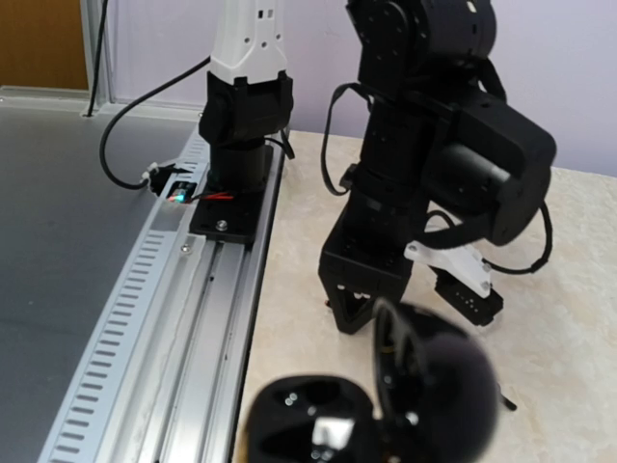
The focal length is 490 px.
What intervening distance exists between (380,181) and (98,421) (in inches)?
10.36

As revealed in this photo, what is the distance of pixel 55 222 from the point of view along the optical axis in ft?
1.633

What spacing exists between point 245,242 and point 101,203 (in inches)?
6.99

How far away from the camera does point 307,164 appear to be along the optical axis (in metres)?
0.642

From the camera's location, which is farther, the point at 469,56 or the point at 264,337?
the point at 264,337

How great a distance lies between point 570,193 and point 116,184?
2.030ft

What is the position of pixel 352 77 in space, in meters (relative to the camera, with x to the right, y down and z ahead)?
(0.073, -0.230, 0.714)

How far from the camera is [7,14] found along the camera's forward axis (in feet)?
3.336

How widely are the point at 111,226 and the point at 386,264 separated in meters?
0.309

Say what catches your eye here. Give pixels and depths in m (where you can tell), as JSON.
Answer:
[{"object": "blurred lid", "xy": [434, 387]}, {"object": "metal rail", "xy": [183, 308], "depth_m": 0.424}]

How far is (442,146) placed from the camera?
0.909 ft

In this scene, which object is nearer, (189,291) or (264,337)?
(264,337)

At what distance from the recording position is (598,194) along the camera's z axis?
0.672 meters

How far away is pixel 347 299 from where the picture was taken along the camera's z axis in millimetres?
403

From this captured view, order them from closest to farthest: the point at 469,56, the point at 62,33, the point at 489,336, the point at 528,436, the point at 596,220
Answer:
the point at 469,56 → the point at 528,436 → the point at 489,336 → the point at 596,220 → the point at 62,33

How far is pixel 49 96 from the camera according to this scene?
2.416ft

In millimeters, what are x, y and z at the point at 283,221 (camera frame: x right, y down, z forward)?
(-22, -12, 541)

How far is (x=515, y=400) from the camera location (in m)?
0.379
